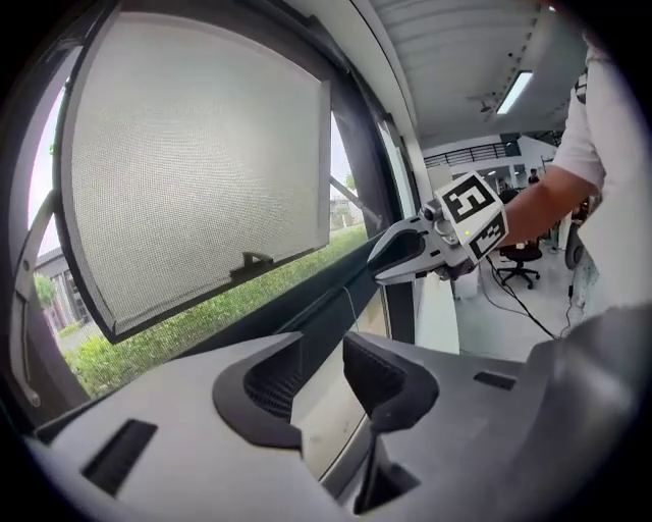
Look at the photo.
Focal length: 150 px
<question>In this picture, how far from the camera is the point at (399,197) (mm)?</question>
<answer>548 millimeters</answer>
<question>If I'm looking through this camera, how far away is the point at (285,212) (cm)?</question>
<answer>52.4 centimeters</answer>
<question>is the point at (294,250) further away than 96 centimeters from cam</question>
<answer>No</answer>
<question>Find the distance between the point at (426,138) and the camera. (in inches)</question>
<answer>107.6 inches</answer>
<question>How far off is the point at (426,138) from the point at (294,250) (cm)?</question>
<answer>446.1 centimeters</answer>
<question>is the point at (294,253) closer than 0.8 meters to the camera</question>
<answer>Yes</answer>
